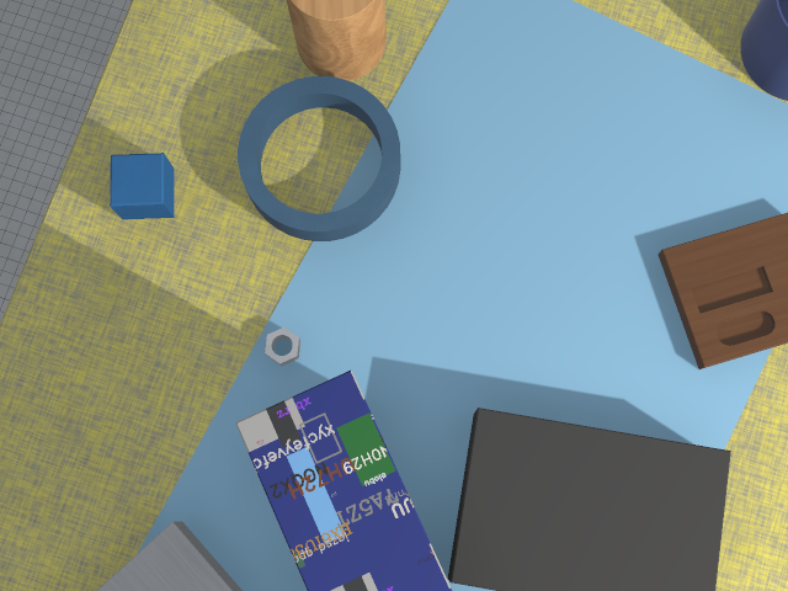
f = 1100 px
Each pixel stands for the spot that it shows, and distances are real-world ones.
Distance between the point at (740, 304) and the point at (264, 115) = 12 inches
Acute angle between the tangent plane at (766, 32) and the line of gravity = 2 deg
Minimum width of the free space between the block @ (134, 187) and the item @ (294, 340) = 4 inches
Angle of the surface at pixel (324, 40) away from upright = 0 deg
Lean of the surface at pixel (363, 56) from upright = 0 deg
